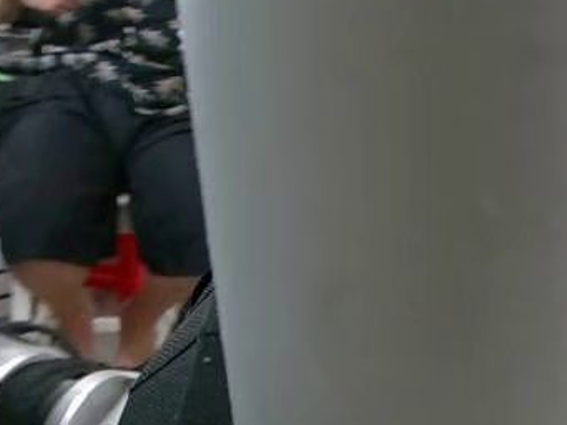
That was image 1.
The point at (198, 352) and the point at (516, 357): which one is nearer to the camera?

The point at (516, 357) is closest.

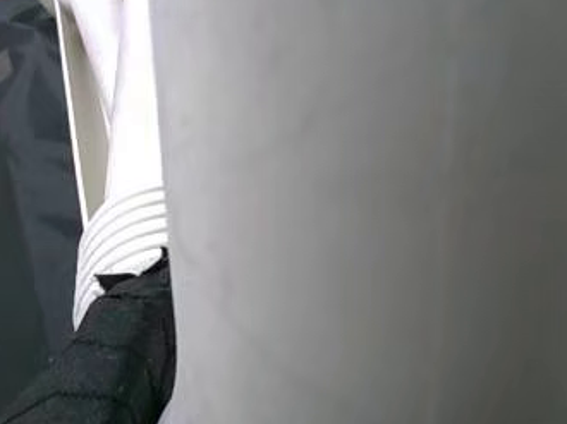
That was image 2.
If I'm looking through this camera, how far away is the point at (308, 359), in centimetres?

Depth: 6.0 cm.

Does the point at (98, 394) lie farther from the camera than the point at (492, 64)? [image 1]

yes

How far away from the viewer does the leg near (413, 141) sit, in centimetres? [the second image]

It's 5.6 cm away.

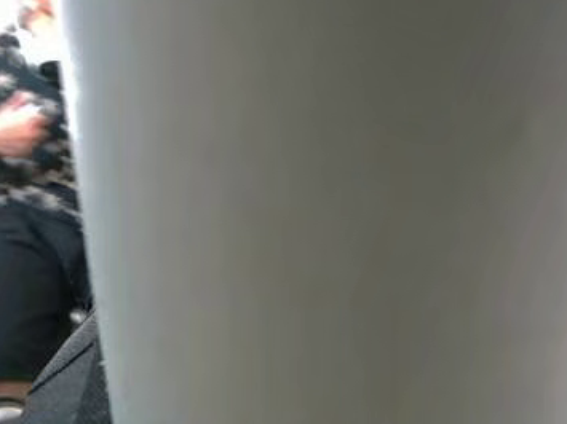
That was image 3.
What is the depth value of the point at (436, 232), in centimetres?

It's about 5.3 cm away.

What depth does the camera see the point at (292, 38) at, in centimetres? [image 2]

Estimated at 5.6 cm.

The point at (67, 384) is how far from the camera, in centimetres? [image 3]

That's 7.4 cm.

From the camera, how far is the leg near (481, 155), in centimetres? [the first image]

5.1 cm from the camera.

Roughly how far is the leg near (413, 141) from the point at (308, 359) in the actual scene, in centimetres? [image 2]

Somewhere around 2.0 cm.

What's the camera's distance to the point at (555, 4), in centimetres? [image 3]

Around 4.9 cm.

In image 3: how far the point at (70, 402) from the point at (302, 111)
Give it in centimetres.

The distance is about 4.3 cm.

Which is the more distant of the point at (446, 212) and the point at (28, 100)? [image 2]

the point at (28, 100)

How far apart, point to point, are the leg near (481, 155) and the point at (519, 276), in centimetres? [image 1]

I'd say 1.0 cm.

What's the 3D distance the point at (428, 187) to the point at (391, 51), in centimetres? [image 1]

About 1.1 cm, straight-line.

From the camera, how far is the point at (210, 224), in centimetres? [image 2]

Close to 6.3 cm.

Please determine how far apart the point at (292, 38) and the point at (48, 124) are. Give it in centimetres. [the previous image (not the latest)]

Close to 40.4 cm.

